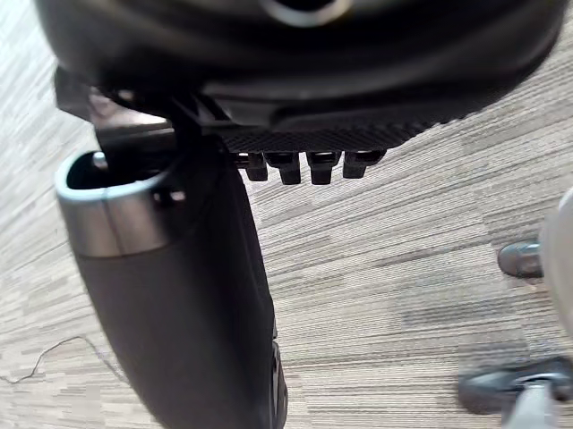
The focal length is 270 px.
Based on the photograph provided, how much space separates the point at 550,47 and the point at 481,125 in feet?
1.919

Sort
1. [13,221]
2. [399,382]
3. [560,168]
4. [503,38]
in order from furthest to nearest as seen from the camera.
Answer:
[13,221] > [399,382] > [560,168] > [503,38]

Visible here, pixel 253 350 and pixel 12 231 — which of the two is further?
pixel 12 231

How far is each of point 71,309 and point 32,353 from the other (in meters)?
0.555

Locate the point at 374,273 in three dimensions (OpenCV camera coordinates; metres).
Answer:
(0.187, 0.123, 0.609)

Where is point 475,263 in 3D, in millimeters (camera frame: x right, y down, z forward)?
(357, 86, 522)

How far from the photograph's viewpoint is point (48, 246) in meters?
1.360

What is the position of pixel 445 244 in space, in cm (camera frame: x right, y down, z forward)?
(31.0, 5.2, 54.5)

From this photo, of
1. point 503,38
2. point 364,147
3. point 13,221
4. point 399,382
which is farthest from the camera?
point 13,221

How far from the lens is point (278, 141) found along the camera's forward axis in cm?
7.6

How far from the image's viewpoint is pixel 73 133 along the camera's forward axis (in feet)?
4.140

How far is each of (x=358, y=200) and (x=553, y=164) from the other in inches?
13.74

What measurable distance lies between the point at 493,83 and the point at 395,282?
595 mm

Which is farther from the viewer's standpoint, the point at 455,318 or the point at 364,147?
the point at 455,318

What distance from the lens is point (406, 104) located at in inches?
2.02

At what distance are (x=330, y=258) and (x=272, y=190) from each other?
24.3 centimetres

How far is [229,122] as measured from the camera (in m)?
0.060

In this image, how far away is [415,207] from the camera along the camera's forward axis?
0.569 metres

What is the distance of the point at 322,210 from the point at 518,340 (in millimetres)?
456

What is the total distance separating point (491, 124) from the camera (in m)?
0.511

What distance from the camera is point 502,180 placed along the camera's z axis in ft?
1.647

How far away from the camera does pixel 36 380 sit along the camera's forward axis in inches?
56.13
